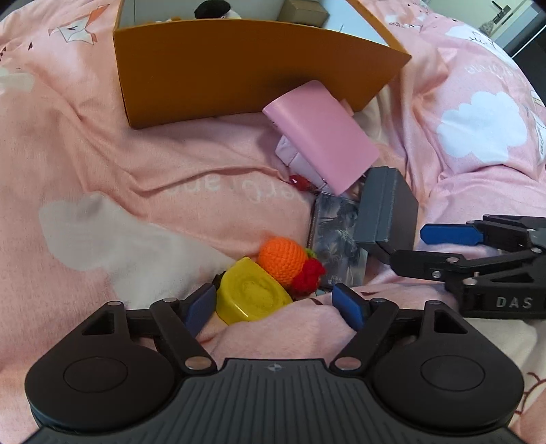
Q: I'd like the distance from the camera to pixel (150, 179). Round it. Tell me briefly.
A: Depth: 7 inches.
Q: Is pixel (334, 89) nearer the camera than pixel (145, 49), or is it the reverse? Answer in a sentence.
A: Pixel (145, 49) is closer.
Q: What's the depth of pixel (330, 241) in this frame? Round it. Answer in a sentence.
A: That's 9 inches.
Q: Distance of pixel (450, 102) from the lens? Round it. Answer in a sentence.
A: It's roughly 10 inches from the lens.
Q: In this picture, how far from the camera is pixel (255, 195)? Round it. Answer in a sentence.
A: Pixel (255, 195) sits about 8 inches away.
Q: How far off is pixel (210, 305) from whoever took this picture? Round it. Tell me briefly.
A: 5 inches, roughly.
